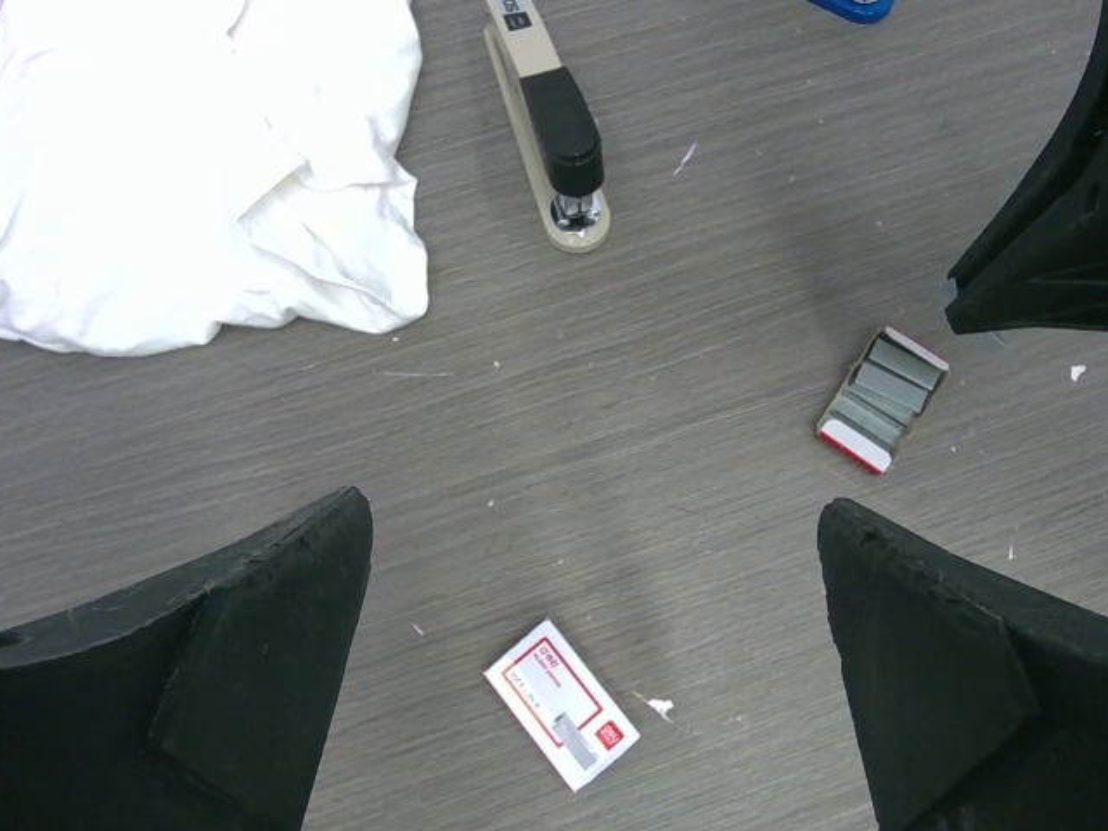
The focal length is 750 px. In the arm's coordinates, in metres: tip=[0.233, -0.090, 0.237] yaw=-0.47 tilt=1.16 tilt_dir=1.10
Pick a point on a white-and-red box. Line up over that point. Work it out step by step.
White-and-red box: pixel (549, 688)
Spot straight below the gripper: (591, 588)
Error right in the picture ≈ -0.019 m
Error up in the picture ≈ -0.046 m
Picture right, in the arm's axes = (cos(yaw), sin(yaw)) = (cos(-0.47), sin(-0.47)) = (0.892, -0.453)
Picture up, in the arm's axes = (-sin(yaw), cos(yaw)) = (0.453, 0.892)
Move = error right × picture right + error up × picture up = -0.019 × (0.892, -0.453) + (-0.046) × (0.453, 0.892) = (-0.038, -0.032) m
Goal = tip + move = (0.233, -0.090) + (-0.038, -0.032) = (0.195, -0.122) m
Length of the move = √((-0.038)² + (-0.032)²) = 0.050 m
Lined up already (within 0.02 m)? 0.050 ≥ 0.02, so no
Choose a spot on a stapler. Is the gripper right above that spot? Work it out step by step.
Stapler: pixel (554, 125)
Spot straight below the gripper: (591, 588)
Error right in the picture ≈ -0.019 m
Error up in the picture ≈ 0.207 m
Picture right, in the arm's axes = (cos(yaw), sin(yaw)) = (cos(-0.47), sin(-0.47)) = (0.892, -0.453)
Picture up, in the arm's axes = (-sin(yaw), cos(yaw)) = (0.453, 0.892)
Move = error right × picture right + error up × picture up = -0.019 × (0.892, -0.453) + 0.207 × (0.453, 0.892) = (0.077, 0.193) m
Goal = tip + move = (0.233, -0.090) + (0.077, 0.193) = (0.310, 0.103) m
Length of the move = √(0.077² + 0.193²) = 0.208 m
Lined up (within 0.02 m)? 0.208 ≥ 0.02, so no
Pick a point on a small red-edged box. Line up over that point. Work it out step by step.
Small red-edged box: pixel (895, 380)
Spot straight below the gripper: (591, 588)
Error right in the picture ≈ 0.155 m
Error up in the picture ≈ 0.103 m
Picture right, in the arm's axes = (cos(yaw), sin(yaw)) = (cos(-0.47), sin(-0.47)) = (0.892, -0.453)
Picture up, in the arm's axes = (-sin(yaw), cos(yaw)) = (0.453, 0.892)
Move = error right × picture right + error up × picture up = 0.155 × (0.892, -0.453) + 0.103 × (0.453, 0.892) = (0.185, 0.022) m
Goal = tip + move = (0.233, -0.090) + (0.185, 0.022) = (0.418, -0.068) m
Length of the move = √(0.185² + 0.022²) = 0.186 m
Lined up already (within 0.02 m)? 0.186 ≥ 0.02, so no
